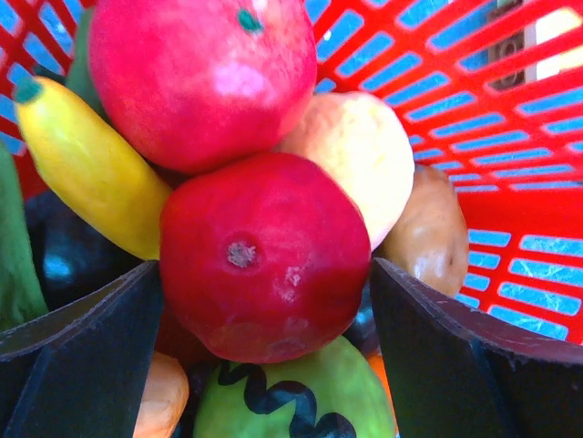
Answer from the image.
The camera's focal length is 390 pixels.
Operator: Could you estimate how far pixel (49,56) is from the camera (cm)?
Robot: The camera is separated from pixel (49,56) by 16.6cm.
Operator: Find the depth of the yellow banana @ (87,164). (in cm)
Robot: From the viewpoint of this photo, the yellow banana @ (87,164) is 11.7cm away.
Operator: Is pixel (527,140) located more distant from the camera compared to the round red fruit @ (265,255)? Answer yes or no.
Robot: Yes
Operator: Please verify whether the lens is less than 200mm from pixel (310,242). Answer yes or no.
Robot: Yes
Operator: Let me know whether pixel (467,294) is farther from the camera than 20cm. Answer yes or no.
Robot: Yes
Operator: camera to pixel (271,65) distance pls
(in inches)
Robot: From where the picture was taken, pixel (271,65) is about 4.6in away.
